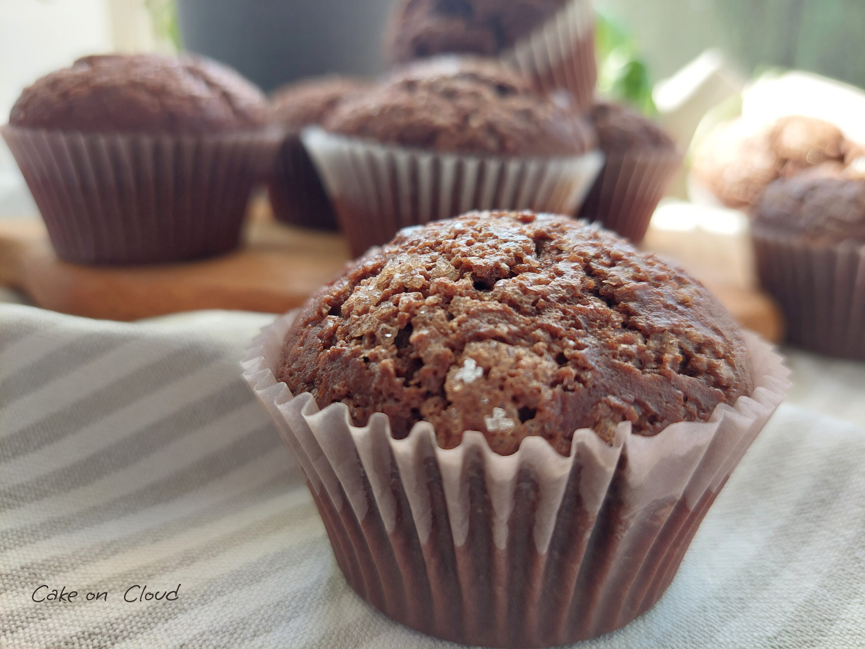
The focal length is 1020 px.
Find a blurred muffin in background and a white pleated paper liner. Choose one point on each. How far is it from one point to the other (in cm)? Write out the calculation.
Blurred muffin in background: pixel (449, 150), depth ≈ 22.5 cm
White pleated paper liner: pixel (437, 184), depth ≈ 22.9 cm
Gap across the image ≈ 0.7 cm
Depth gap = 22.9 - 22.5 = 0.4 cm
Total distance = √(gap across the image² + depth gap²) = √(0.7² + 0.4²) = 0.8 cm
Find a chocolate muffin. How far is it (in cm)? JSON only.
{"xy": [516, 337], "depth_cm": 14.3}
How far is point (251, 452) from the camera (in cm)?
18.4
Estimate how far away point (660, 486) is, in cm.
14.0
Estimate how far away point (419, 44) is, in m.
0.27
